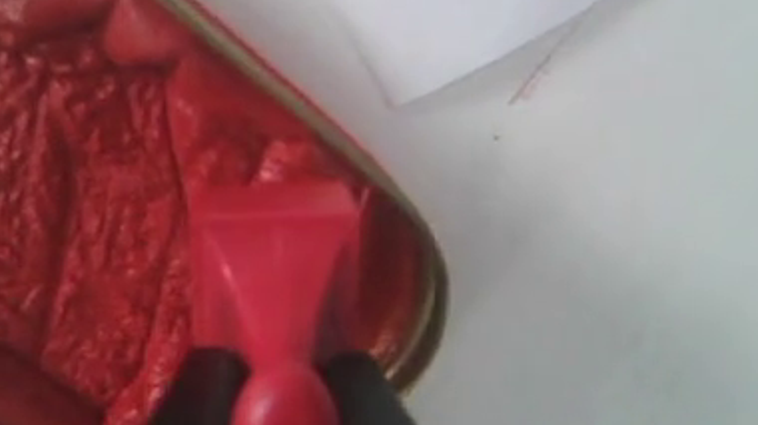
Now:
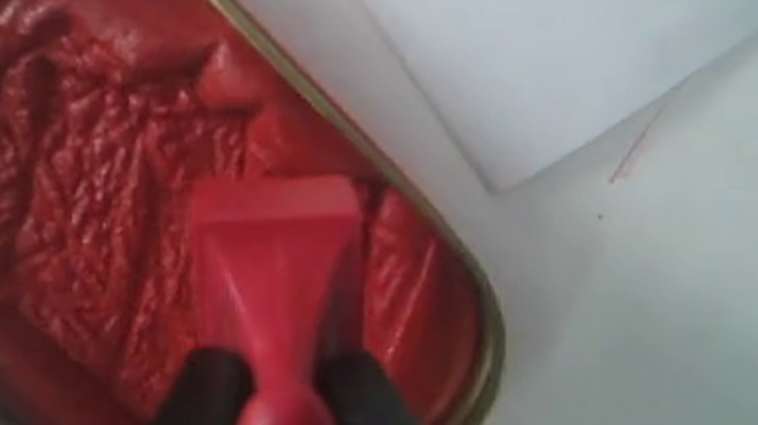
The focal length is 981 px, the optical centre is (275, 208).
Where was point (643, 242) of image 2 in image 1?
[536, 167]
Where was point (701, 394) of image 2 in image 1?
[574, 319]
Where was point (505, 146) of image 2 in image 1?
[409, 59]
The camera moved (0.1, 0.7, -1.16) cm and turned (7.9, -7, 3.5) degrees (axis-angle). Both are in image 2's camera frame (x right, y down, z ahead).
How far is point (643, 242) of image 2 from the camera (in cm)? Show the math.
Same point in image 1: (536, 167)
Lens distortion: small
With the camera's turn undone = (536, 167) rotated by (-7.9, 7, -3.5) degrees = (671, 283)
Parallax in y = 283 - 242 = 41 px
Pixels from centre = 283 - 208 = 75 px
Depth = (focal length * move down - pixels from centre * move ahead) / parallax = (981 * 0.7 - 75 * (-1.16)) / 41 = (686.7 - (-87)) / 41 = 773.7 / 41 = 18.9 cm
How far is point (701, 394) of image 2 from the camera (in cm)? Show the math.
Same point in image 1: (574, 319)
Lens distortion: small
With the camera's turn undone = (574, 319) rotated by (-7.9, 7, -3.5) degrees = (732, 444)
Parallax in y = 444 - 394 = 50 px
Pixels from centre = 444 - 208 = 236 px
Depth = (focal length * move down - pixels from centre * move ahead) / parallax = (981 * 0.7 - 236 * (-1.16)) / 50 = (686.7 - (-273.76)) / 50 = 960.46 / 50 = 19.2 cm
